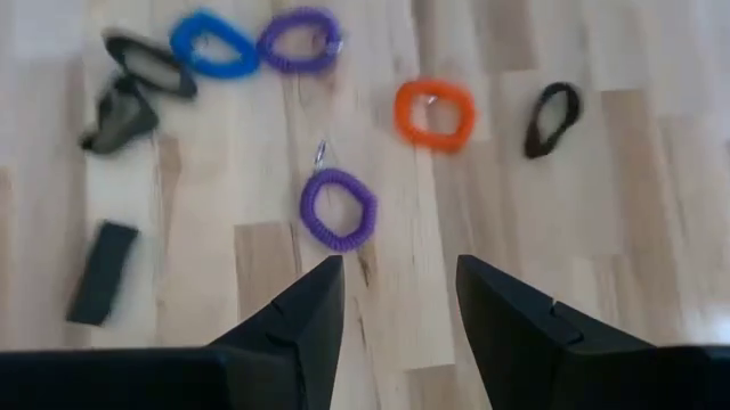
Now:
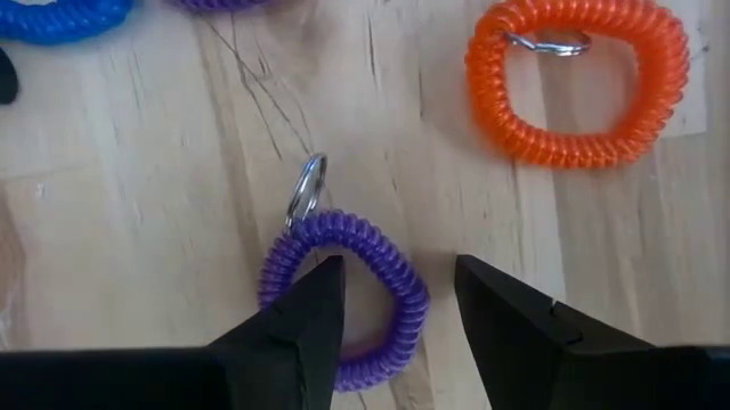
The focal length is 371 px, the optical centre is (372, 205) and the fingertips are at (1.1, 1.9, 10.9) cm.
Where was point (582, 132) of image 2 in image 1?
[443, 134]
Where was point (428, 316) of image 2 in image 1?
[377, 210]
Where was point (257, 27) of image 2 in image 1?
[309, 81]
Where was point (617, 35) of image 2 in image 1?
[453, 97]
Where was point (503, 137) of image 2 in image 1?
[410, 134]
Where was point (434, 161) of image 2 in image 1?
[381, 144]
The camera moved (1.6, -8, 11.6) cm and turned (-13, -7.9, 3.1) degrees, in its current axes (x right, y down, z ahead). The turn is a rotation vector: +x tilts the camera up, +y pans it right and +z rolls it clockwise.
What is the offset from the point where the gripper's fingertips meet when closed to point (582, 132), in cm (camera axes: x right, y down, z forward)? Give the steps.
Same point in image 1: (443, 134)
Lens distortion: small
Corrected for the turn = (443, 134) rotated by (13, 7.9, -3.1) degrees = (499, 30)
Shift in y = 30 − 132 = -102 px
Pixels from centre = 30 − 205 = -175 px
Depth = (focal length × move down − pixels from centre × move ahead) ÷ shift = (371 × (-8) − (-175) × 11.6) ÷ (-102) = (-2968 − (-2030)) ÷ (-102) = -938 ÷ (-102) = 9.2 cm
Right of the camera = (x − centre x) × depth ÷ focal length = (582 − 372) × 9.2 ÷ 371 = 5.2 cm
Down from the camera = (y − centre y) × depth ÷ focal length = (132 − 205) × 9.2 ÷ 371 = -1.8 cm
Offset = (right, down, depth) − fingertips = (5.2, -1.8, 9.2) − (1.1, 1.9, 10.9) = (4.1, -3.7, -1.7) cm
Would closing now pinch that exact spot? no
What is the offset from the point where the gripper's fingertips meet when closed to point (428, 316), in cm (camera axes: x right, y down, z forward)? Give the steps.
Same point in image 1: (377, 210)
Lens distortion: small
Corrected for the turn = (377, 210) rotated by (13, 7.9, -3.1) degrees = (427, 122)
Shift in y = 122 − 316 = -194 px
Pixels from centre = 122 − 205 = -83 px
Depth = (focal length × move down − pixels from centre × move ahead) ÷ shift = (371 × (-8) − (-83) × 11.6) ÷ (-194) = (-2968 − (-962.8)) ÷ (-194) = -2005.2 ÷ (-194) = 10.3 cm
Right of the camera = (x − centre x) × depth ÷ focal length = (428 − 372) × 10.3 ÷ 371 = 1.6 cm
Down from the camera = (y − centre y) × depth ÷ focal length = (316 − 205) × 10.3 ÷ 371 = 3.1 cm
Offset = (right, down, depth) − fingertips = (1.6, 3.1, 10.3) − (1.1, 1.9, 10.9) = (0.5, 1.2, -0.6) cm
Would closing now pinch that exact spot? maybe
